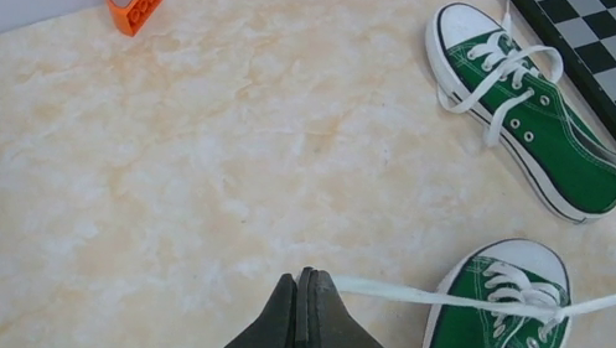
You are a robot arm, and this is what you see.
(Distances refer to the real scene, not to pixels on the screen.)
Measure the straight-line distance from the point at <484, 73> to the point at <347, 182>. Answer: 16.8 cm
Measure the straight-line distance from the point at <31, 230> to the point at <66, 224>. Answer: 2.9 cm
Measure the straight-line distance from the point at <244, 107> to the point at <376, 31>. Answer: 17.4 cm
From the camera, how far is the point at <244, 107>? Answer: 53.6 cm
